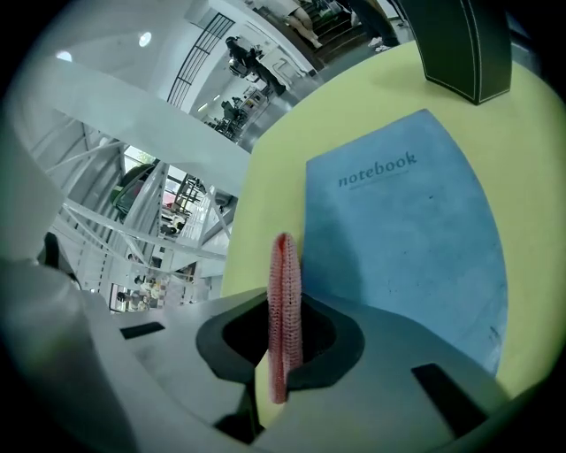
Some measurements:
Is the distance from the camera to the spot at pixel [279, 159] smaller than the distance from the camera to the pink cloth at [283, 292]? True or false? false
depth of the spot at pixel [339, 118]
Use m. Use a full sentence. In this image, the depth of the spot at pixel [339, 118] is roughly 0.160 m.
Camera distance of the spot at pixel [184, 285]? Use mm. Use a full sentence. The estimated depth of the spot at pixel [184, 285] from the camera is 1651 mm.
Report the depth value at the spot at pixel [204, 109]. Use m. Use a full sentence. The spot at pixel [204, 109] sits 3.649 m from the camera.
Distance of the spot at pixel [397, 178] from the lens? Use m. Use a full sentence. Measured from the camera, the spot at pixel [397, 178] is 0.082 m away.
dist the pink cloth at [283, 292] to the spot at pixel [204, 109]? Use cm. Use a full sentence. The pink cloth at [283, 292] and the spot at pixel [204, 109] are 634.3 cm apart.
